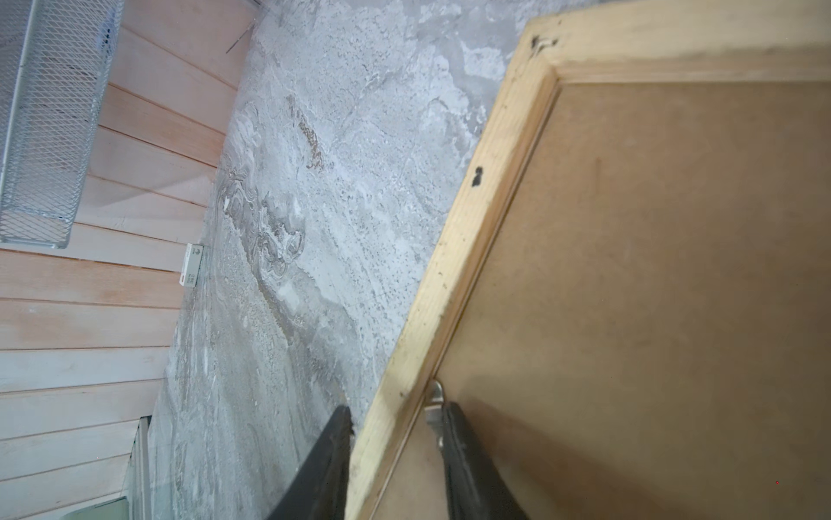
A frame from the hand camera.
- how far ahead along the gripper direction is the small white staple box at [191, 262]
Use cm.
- Approx. 30.2 cm.
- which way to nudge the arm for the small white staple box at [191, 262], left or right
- Left, I think.
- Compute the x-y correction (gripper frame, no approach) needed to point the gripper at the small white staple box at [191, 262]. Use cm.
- It's 28.1 cm to the left and 10.5 cm down in the gripper's frame.
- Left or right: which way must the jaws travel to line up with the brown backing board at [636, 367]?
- Pretty sure it's right.
